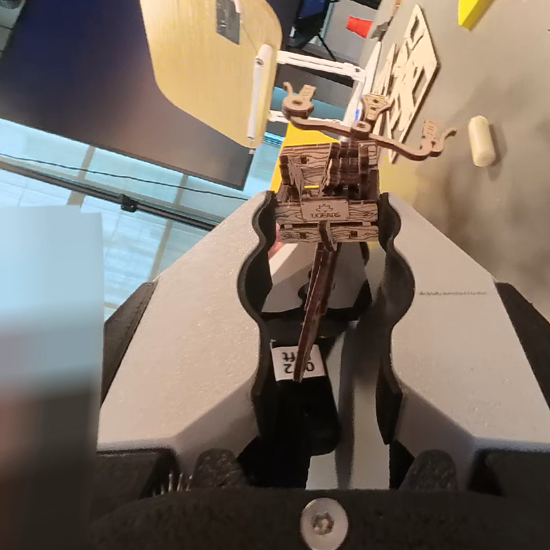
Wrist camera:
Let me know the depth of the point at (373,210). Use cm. The depth is 13.2 cm.
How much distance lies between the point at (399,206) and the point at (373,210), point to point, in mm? Approximately 15 mm.
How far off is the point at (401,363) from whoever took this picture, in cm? Estimated at 7.4 cm.
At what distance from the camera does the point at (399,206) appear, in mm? 118 mm, roughly.
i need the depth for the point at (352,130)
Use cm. Approximately 14.2 cm.
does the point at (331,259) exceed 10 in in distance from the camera no
